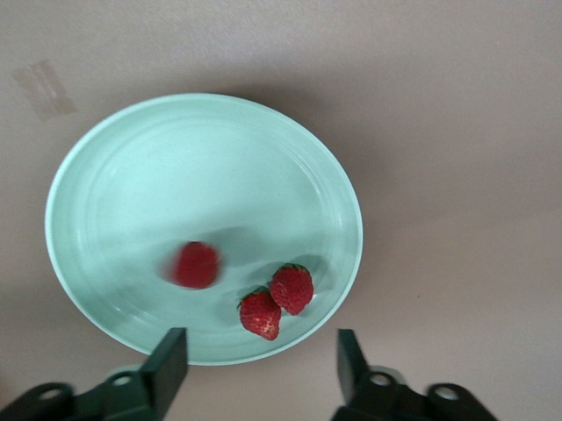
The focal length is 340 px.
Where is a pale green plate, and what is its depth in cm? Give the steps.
Location: (104, 174)
Edge pixels: (49, 193), (358, 264)
Span in the image = sqrt((358 - 49)^2 + (264 - 193)^2) = 317 px
Actual span ≈ 19.3 cm
Distance = focal length * actual span / span in the image = 340 * 19.3 / 317 = 20.7 cm
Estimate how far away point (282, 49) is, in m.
0.198
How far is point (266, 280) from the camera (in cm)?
25.6
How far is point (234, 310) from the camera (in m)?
0.263
